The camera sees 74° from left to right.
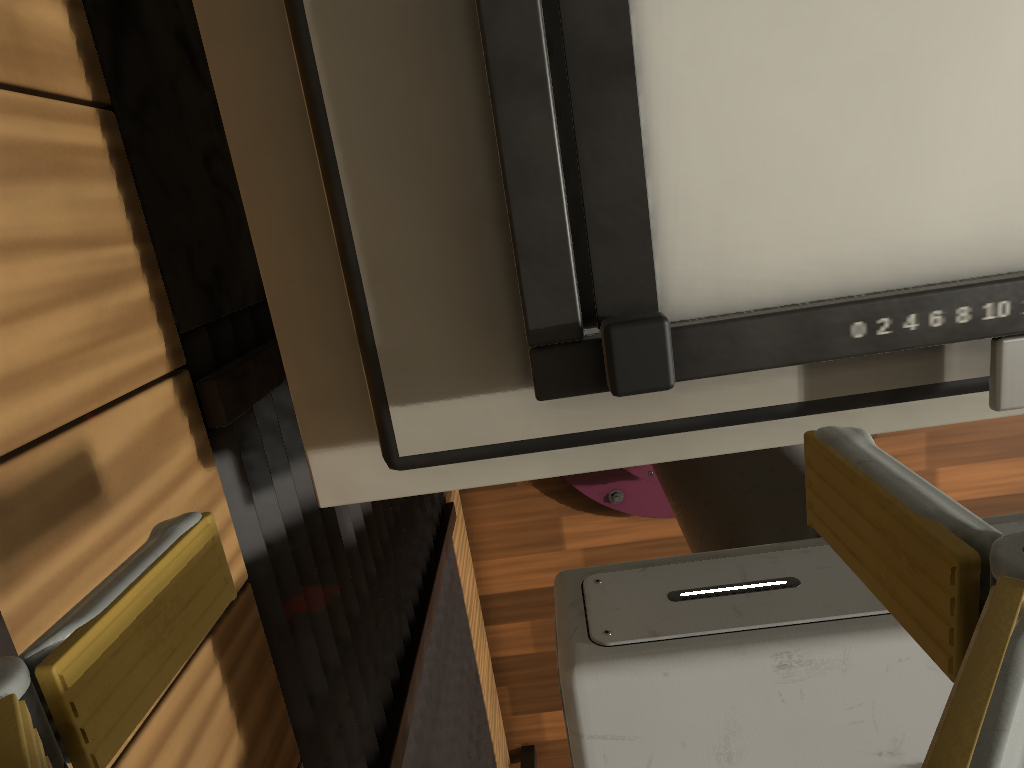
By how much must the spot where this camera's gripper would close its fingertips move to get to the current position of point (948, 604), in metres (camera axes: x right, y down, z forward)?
(0.071, 0.003, -0.061)

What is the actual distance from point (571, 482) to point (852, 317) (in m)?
0.907

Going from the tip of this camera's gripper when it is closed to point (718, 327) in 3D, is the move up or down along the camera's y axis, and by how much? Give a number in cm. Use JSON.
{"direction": "up", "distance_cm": 5.4}

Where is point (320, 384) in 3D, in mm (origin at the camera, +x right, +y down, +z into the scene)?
(-103, 0, 369)

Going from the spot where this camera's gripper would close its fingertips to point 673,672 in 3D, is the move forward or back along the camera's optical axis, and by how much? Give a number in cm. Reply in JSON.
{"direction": "forward", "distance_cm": 8.9}

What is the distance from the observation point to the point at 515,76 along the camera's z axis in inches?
9.25

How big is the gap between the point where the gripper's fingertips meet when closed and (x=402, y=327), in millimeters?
140

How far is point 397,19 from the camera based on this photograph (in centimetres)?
25.8

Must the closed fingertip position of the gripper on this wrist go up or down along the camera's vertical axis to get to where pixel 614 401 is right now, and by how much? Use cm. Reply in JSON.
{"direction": "up", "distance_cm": 2.5}

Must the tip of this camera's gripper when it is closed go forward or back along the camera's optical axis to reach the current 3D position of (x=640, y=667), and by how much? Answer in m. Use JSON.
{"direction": "forward", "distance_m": 0.090}

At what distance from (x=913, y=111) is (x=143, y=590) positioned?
28.4 centimetres

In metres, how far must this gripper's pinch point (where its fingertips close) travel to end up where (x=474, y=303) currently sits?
0.135

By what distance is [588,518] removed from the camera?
1208 mm

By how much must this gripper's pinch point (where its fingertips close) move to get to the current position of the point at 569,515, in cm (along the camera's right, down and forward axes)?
(10.3, 20.0, 103.8)

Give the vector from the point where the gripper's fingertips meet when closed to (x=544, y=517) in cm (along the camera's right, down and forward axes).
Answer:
(5.9, 20.4, 104.0)

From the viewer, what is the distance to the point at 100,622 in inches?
5.01

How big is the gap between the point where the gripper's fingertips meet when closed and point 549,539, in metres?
1.082

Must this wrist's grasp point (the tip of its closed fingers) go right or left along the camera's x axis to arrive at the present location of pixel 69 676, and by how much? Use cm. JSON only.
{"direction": "left", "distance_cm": 7.5}

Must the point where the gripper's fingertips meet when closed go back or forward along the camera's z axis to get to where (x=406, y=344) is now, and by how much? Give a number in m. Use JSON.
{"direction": "forward", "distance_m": 0.122}

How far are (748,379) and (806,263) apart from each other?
0.179ft
